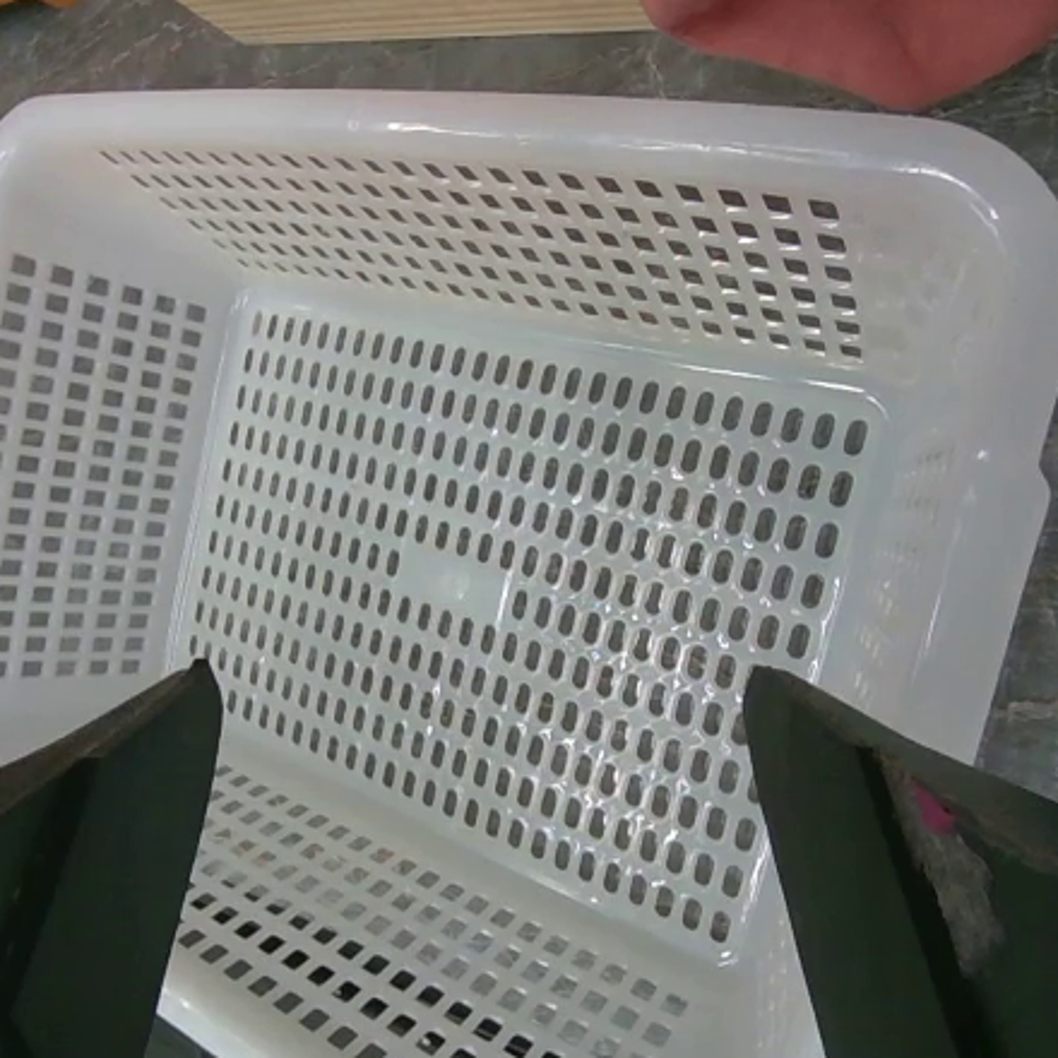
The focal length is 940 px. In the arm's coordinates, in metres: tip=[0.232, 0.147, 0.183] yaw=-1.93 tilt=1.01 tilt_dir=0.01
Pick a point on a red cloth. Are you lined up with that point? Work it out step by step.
Red cloth: at (895, 39)
Spot straight below the gripper: (754, 642)
Error right in the picture ≈ 0.051 m
Error up in the picture ≈ 0.148 m
Picture right, in the arm's axes = (cos(yaw), sin(yaw)) = (cos(-1.93), sin(-1.93)) = (-0.352, -0.936)
Picture up, in the arm's axes = (-sin(yaw), cos(yaw)) = (0.936, -0.352)
Move = error right × picture right + error up × picture up = 0.051 × (-0.352, -0.936) + 0.148 × (0.936, -0.352) = (0.121, -0.100) m
Goal = tip + move = (0.232, 0.147) + (0.121, -0.100) = (0.353, 0.047) m
Length of the move = √(0.121² + (-0.100)²) = 0.157 m
Lined up (within 0.02 m)? 0.157 ≥ 0.02, so no
